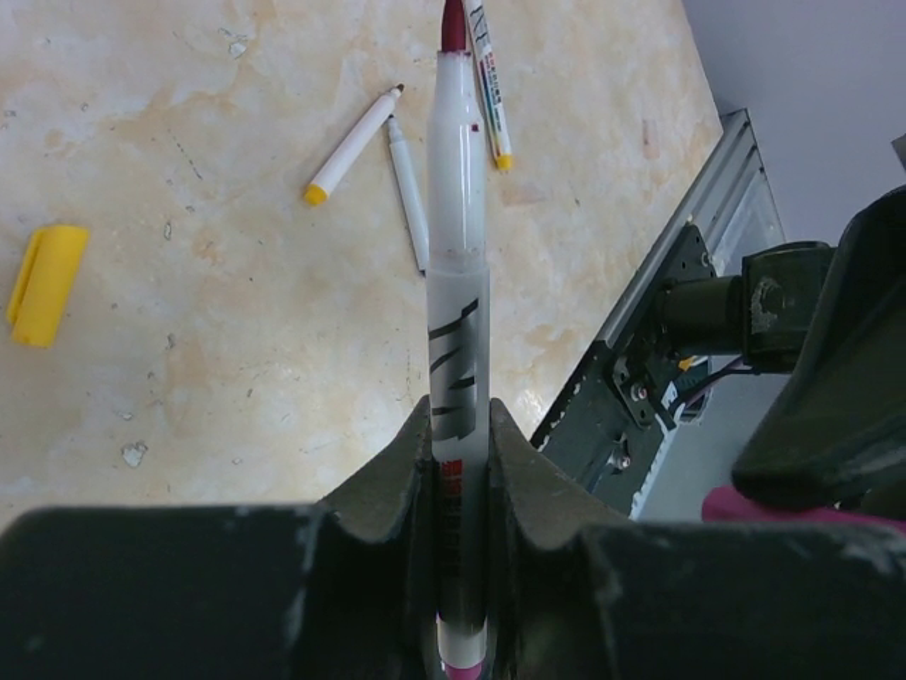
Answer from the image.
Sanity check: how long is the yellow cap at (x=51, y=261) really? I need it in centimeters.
4.1 cm
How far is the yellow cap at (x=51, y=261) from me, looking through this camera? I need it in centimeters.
18.0 cm
